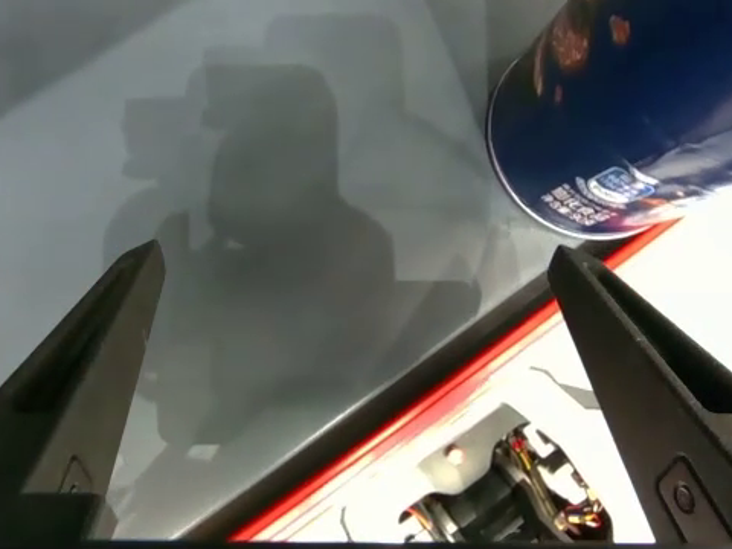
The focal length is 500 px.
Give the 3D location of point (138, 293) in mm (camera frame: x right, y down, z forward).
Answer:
(-50, 4, 106)

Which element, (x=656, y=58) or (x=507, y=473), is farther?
(x=507, y=473)

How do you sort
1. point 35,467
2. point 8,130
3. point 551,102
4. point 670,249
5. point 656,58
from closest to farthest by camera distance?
point 35,467 → point 656,58 → point 551,102 → point 8,130 → point 670,249

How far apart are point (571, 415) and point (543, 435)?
62mm

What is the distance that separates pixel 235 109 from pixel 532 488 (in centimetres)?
94.5

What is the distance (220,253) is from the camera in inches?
6.06

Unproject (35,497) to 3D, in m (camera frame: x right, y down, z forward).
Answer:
(-0.044, 0.029, 0.062)

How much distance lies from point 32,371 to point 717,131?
0.424 ft

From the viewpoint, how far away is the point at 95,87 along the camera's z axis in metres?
0.16

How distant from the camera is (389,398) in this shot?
0.15 m

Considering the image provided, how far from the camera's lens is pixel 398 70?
16.6cm

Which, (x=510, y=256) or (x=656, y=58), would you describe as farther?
(x=510, y=256)

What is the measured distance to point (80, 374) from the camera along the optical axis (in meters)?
0.08

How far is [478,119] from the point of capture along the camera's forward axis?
0.546 feet

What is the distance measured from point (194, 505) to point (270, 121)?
0.12 meters

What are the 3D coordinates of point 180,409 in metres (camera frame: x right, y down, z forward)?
(-0.056, 0.041, 0.147)

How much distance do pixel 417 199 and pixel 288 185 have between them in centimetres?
4.1

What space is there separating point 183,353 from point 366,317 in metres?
0.06

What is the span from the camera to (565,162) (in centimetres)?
13.4

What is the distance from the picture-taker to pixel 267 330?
0.15 metres

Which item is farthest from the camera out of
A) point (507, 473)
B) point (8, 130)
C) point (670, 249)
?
point (507, 473)

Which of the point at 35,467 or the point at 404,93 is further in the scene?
the point at 404,93

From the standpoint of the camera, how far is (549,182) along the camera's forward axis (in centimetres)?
14.5
